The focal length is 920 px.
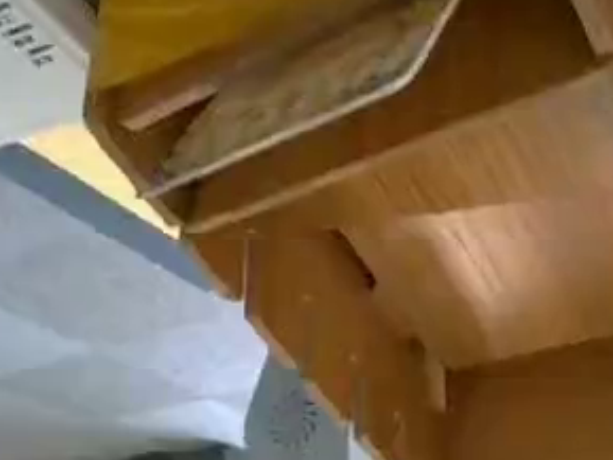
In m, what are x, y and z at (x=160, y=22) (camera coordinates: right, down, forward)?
(-0.032, -0.044, 0.200)

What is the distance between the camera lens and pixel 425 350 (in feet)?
0.961

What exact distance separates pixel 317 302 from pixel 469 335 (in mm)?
56

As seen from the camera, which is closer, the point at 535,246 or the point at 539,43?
the point at 539,43

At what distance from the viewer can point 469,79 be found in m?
0.179

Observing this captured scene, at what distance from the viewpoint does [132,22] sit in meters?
0.205

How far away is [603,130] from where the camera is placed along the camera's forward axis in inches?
7.79

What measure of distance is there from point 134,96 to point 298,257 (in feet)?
0.243

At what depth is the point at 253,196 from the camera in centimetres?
20.3

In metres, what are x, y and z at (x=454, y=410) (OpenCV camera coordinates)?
(0.047, 0.058, 0.290)

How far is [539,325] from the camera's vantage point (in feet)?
0.899

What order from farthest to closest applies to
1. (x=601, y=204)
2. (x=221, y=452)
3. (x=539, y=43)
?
(x=221, y=452)
(x=601, y=204)
(x=539, y=43)

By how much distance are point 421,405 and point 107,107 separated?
0.143 meters

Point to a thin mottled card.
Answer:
(314,77)

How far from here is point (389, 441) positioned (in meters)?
0.266

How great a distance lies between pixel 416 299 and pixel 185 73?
0.119 meters

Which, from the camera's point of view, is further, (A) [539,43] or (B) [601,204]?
(B) [601,204]

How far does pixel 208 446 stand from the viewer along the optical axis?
340.4cm
